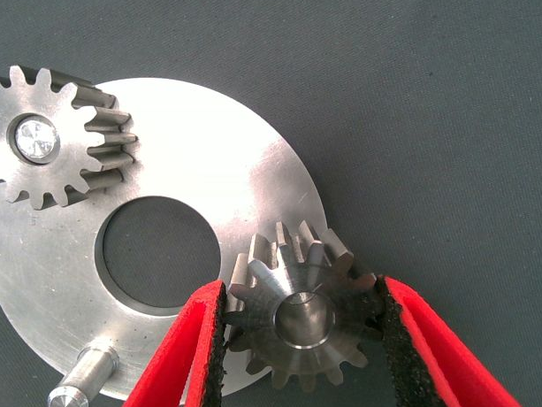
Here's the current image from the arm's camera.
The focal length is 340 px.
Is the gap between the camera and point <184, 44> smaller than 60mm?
no
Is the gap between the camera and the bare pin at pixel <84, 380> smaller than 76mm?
no
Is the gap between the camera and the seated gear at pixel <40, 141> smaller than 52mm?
no
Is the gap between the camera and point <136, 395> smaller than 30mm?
no
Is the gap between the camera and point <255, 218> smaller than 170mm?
yes
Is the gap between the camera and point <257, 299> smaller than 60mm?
no
